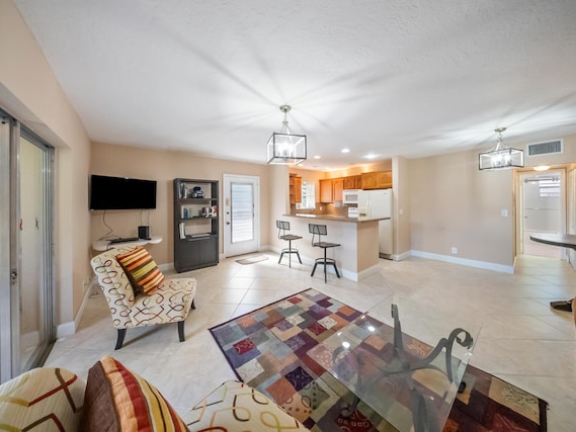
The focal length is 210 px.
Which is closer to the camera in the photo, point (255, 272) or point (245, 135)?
point (245, 135)

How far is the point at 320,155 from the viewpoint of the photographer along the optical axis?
487 centimetres

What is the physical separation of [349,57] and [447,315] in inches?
109

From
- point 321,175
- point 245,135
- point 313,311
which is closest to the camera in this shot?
point 313,311

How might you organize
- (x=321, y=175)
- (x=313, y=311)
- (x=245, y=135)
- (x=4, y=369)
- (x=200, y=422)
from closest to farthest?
1. (x=200, y=422)
2. (x=4, y=369)
3. (x=313, y=311)
4. (x=245, y=135)
5. (x=321, y=175)

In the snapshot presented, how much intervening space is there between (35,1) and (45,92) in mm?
715

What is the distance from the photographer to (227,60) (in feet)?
5.42

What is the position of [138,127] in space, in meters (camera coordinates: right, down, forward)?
(-2.13, -1.25, 3.02)

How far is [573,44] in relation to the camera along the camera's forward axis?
1522mm

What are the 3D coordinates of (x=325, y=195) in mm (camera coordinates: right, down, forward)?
(1211, -663, 7030)

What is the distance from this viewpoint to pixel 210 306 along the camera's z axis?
2829mm

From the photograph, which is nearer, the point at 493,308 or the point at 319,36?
the point at 319,36

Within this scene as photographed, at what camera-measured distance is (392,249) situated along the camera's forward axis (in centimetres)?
504

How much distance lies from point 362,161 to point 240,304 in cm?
458

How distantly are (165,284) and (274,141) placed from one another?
2.03m

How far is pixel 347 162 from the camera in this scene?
18.7ft

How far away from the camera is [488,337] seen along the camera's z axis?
2149 millimetres

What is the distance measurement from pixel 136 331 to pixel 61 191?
1.67 meters

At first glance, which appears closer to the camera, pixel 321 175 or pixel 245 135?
pixel 245 135

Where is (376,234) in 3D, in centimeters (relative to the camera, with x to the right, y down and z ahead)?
(170, 35, 418)

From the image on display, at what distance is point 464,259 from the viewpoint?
15.1 ft

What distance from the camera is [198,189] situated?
466 centimetres

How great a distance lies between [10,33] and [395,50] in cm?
235
